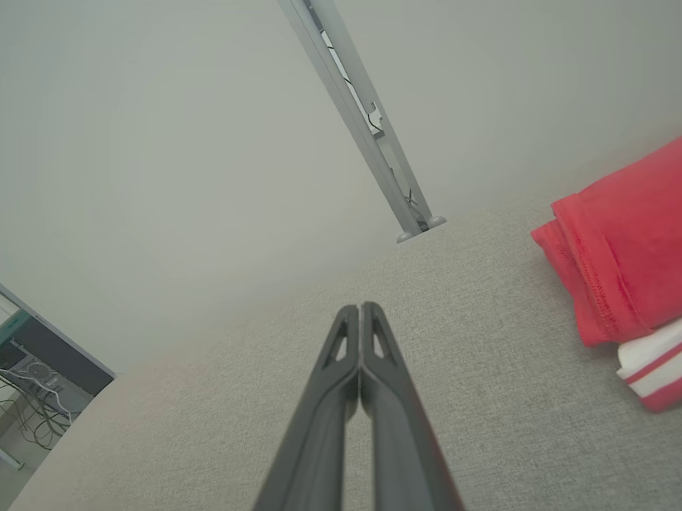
Tell which is farther away: the spot at [533, 347] or the spot at [137, 374].
=> the spot at [137, 374]
The spot at [176, 282] and the spot at [130, 389]: distance?
=> 36.0 cm
What's the length of the vector from the spot at [533, 347] to the spot at [92, 419]?
=> 66.3 cm
I need to know which of the spot at [512, 449] and the spot at [636, 57] is farther from the camera.
=> the spot at [636, 57]
